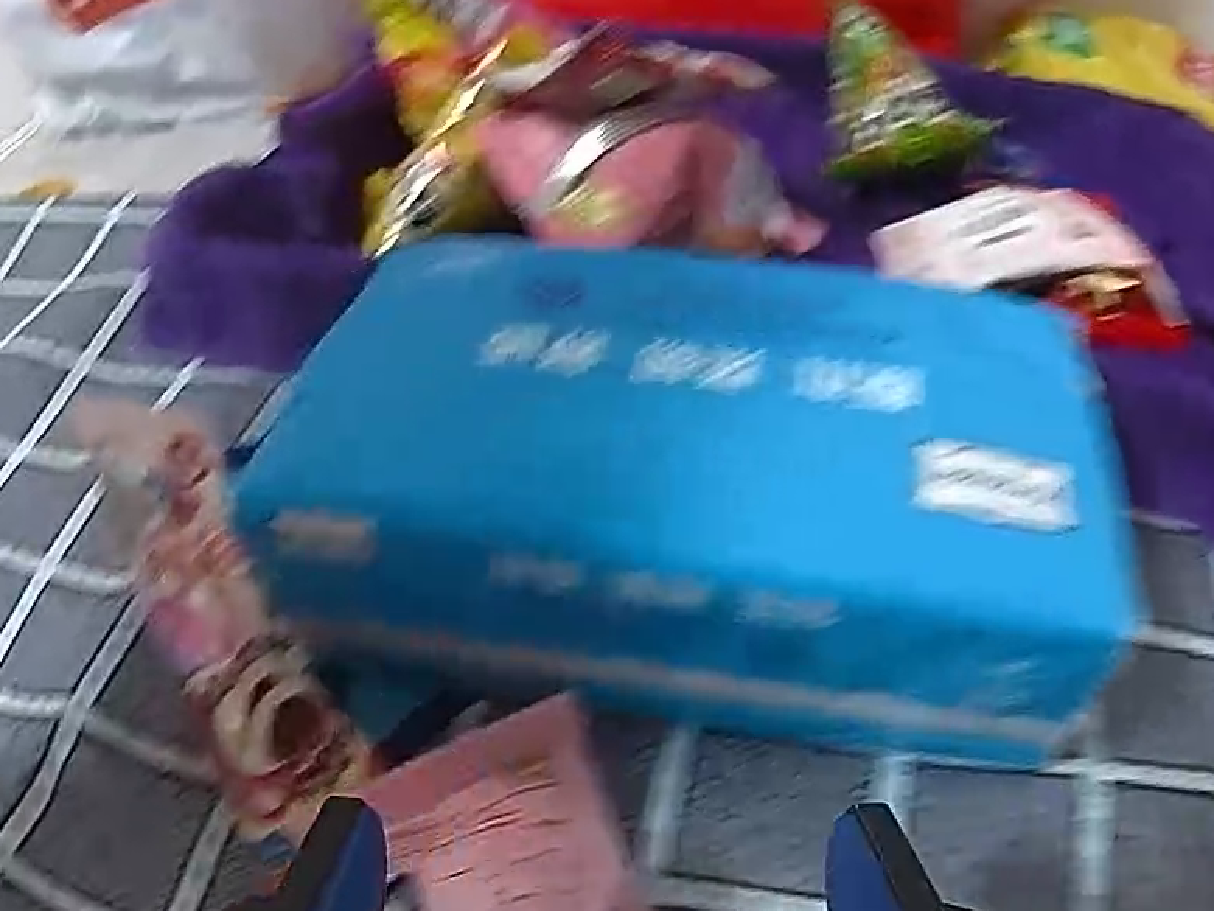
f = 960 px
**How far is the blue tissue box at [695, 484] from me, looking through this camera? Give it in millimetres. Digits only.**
152

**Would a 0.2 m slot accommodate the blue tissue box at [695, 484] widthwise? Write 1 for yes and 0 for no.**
1

